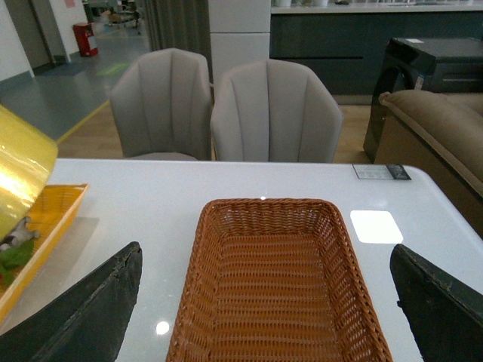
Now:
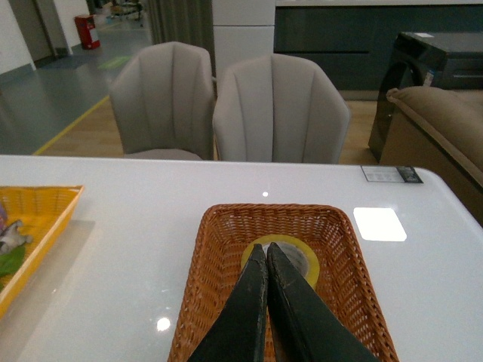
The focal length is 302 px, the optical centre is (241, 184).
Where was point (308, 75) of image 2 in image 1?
[302, 80]
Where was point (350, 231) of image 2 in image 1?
[340, 222]
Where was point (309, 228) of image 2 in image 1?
[303, 221]
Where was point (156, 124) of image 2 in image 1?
[155, 128]
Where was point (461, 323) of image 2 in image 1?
hidden
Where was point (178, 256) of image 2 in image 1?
[179, 248]
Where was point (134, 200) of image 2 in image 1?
[136, 198]
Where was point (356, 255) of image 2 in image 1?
[346, 243]
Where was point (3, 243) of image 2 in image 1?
[13, 238]
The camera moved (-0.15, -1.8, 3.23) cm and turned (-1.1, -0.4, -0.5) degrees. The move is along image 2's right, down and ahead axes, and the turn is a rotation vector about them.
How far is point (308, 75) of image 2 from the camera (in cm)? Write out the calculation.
In image 1: (302, 80)
Lens distortion: small
Without the rotation = (302, 80) rotated by (1.1, 0.4, 0.5) degrees = (306, 74)
Parallax in x = 306 - 308 = -2 px, too small to triangulate
Depth by eye ≈ 100.3 cm
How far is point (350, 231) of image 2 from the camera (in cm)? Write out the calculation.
In image 1: (340, 222)
Lens distortion: small
Without the rotation = (340, 222) rotated by (1.1, 0.4, 0.5) degrees = (342, 217)
Parallax in y = 217 - 231 = -14 px
Pixels from centre = 217 - 184 = 33 px
Depth = (focal length * move down - pixels from centre * move ahead) / parallax = (302 * (-1.8) - 33 * 3.23) / (-14) = (-543.6 - 106.59) / (-14) = -650.19 / (-14) = 46.4 cm
